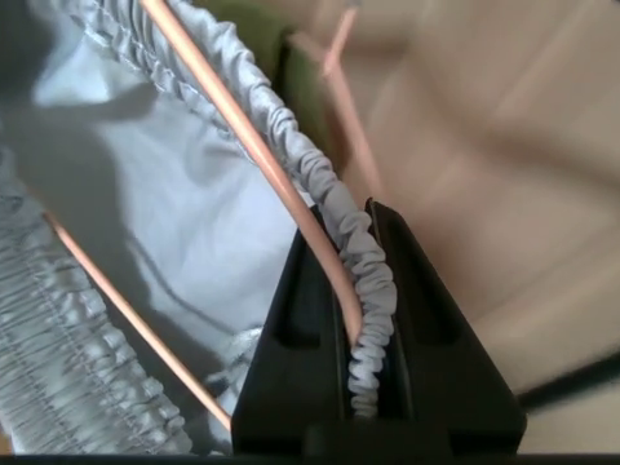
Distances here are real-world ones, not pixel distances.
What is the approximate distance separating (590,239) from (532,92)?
6.12 inches

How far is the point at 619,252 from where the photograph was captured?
370 millimetres

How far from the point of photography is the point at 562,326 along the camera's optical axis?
1.481 ft

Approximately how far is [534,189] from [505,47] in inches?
5.24

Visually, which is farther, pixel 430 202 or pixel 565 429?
pixel 565 429

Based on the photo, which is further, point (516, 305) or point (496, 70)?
point (516, 305)

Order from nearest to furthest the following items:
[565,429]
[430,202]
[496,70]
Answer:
[496,70]
[430,202]
[565,429]

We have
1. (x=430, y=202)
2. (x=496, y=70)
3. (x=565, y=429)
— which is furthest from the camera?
(x=565, y=429)

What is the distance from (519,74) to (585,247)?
0.182 metres

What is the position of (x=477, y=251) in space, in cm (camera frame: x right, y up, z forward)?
(18.0, -2.0, 44.3)

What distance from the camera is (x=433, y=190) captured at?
418 millimetres

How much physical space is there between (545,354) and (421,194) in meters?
0.256

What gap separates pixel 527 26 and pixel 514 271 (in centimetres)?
24.8

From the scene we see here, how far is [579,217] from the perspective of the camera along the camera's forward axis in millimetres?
368

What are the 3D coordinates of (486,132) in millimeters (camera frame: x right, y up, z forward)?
(151, 85, 353)

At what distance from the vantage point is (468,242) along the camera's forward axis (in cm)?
44.2

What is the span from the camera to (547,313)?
450 millimetres

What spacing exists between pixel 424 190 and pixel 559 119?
0.448 ft

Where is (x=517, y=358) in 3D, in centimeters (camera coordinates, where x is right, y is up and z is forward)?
(26.0, -15.8, 51.4)

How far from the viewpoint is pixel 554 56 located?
296mm

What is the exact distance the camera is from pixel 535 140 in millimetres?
342

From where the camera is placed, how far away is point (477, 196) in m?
0.401
